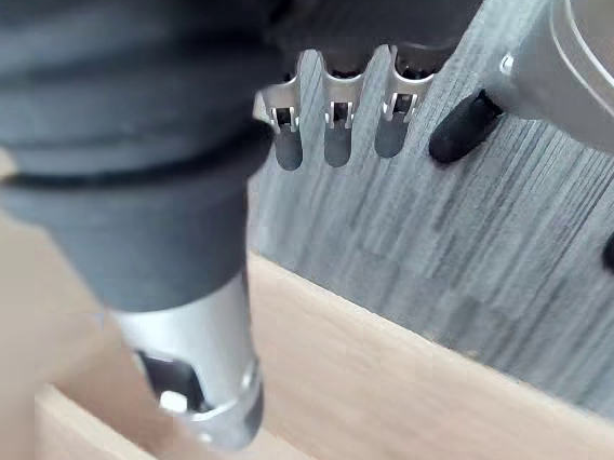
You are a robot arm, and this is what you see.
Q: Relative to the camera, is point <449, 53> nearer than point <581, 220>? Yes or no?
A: yes
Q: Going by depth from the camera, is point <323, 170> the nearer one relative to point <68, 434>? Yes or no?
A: no
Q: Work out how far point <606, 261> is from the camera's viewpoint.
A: 51.2 centimeters
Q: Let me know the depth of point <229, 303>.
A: 6.6 centimeters
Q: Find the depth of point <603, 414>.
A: 55.1 centimeters
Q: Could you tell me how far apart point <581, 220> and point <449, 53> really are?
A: 55.9 centimeters
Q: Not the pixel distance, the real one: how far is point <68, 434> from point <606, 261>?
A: 73.5 centimeters
